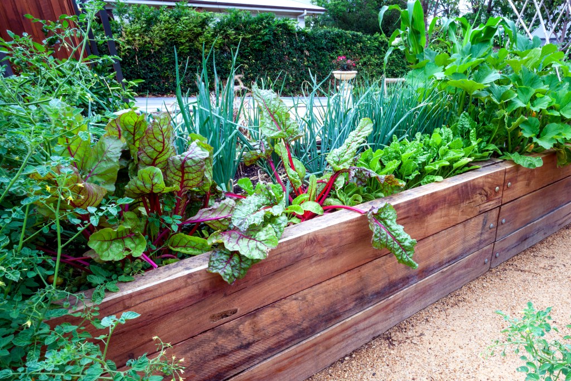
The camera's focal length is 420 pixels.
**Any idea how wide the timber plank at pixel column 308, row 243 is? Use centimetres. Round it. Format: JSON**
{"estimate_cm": 18}

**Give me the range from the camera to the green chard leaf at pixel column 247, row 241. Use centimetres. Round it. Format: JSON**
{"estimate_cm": 108}

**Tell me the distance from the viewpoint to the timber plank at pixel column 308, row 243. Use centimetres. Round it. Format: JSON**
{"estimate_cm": 123}

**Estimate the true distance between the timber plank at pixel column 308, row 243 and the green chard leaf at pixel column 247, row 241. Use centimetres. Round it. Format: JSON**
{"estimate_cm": 23}

